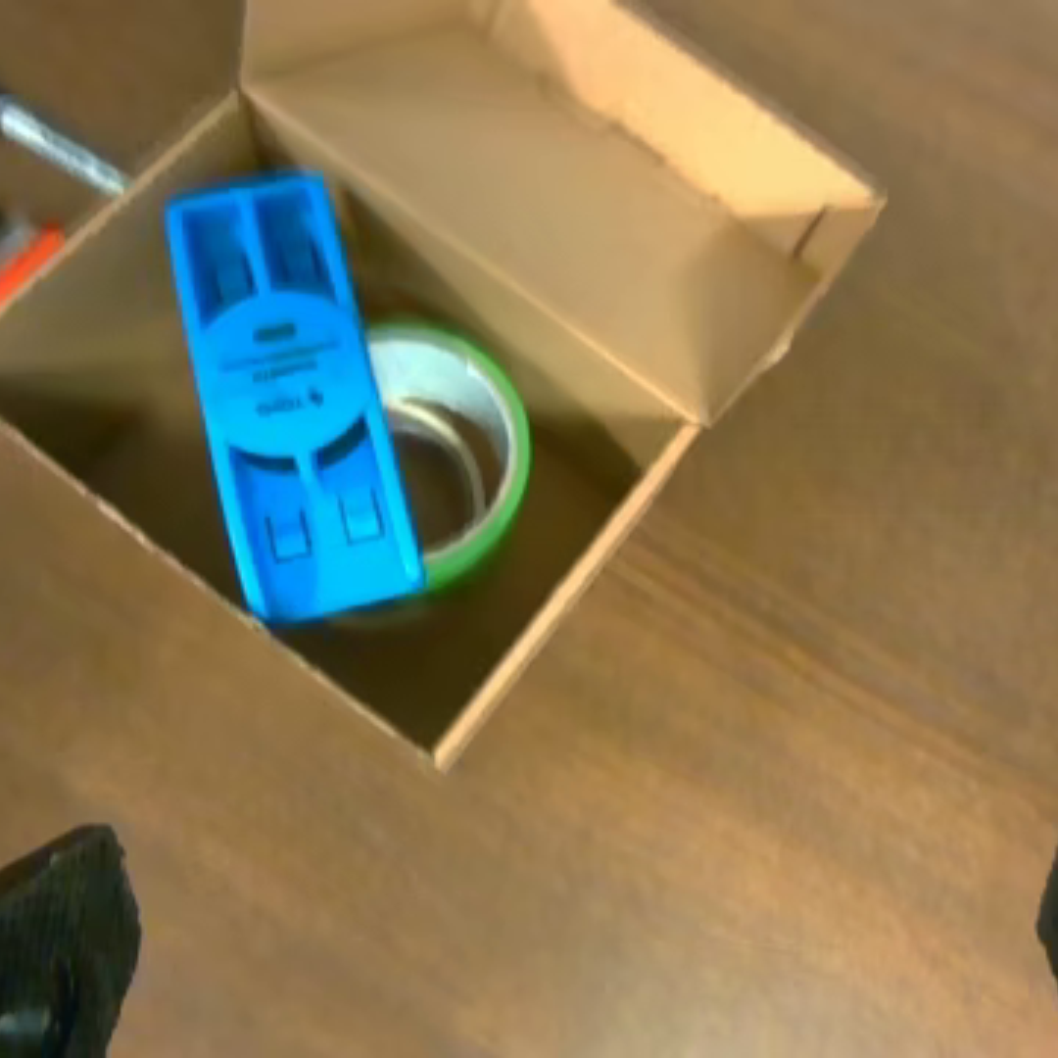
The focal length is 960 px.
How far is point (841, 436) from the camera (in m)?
0.424
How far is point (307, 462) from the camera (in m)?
0.288
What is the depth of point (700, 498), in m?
0.408
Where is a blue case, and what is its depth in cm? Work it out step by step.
Pixel: (327, 556)
Edge pixels: (235, 186), (341, 611)
Apparent size = sqrt((341 - 235)^2 + (611 - 186)^2) = 438 px
Physical size: about 14.4 cm
Distance = focal length * physical size / apparent size = 960 * 14.4 / 438 = 31.6 cm
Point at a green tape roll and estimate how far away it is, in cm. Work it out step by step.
Pixel: (445, 392)
Edge pixels: (435, 331), (488, 557)
Apparent size = sqrt((488 - 435)^2 + (557 - 331)^2) = 232 px
Physical size: about 8.0 cm
Distance = focal length * physical size / apparent size = 960 * 8.0 / 232 = 33.1 cm
